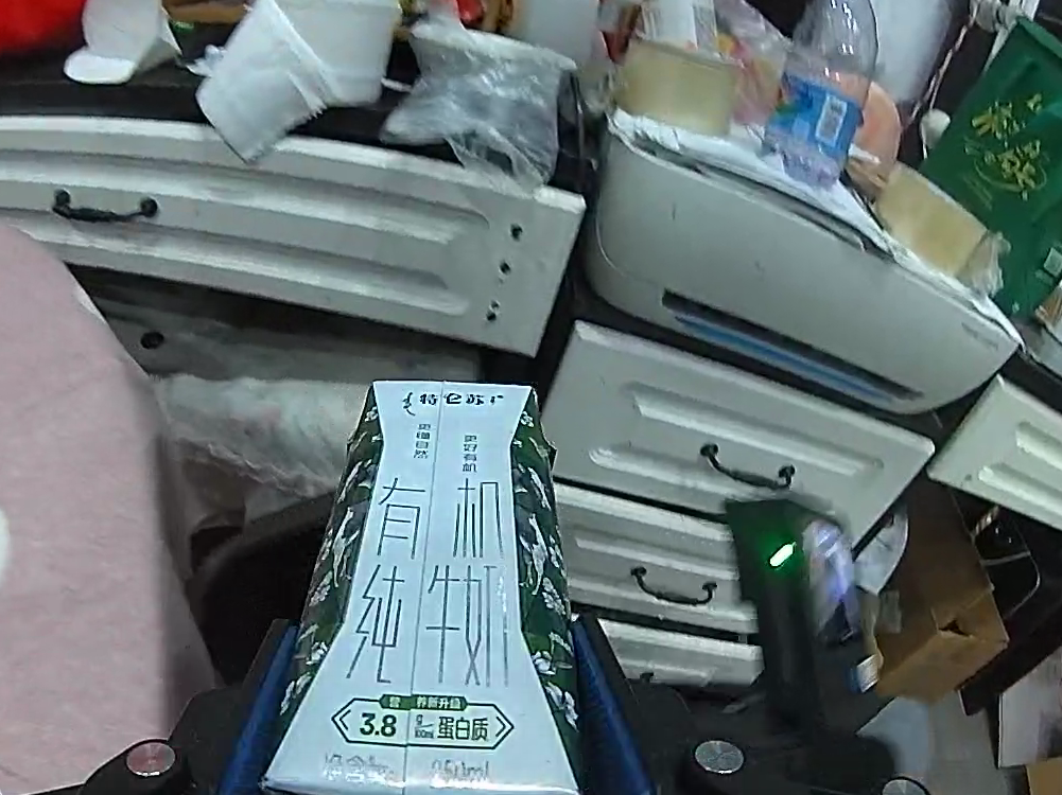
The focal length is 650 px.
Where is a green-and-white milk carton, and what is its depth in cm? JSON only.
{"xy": [430, 624], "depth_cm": 10.6}
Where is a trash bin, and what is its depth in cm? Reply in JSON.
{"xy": [266, 552], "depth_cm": 40.8}
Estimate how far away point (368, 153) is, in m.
0.445
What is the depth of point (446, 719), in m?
0.091
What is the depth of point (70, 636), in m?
0.159
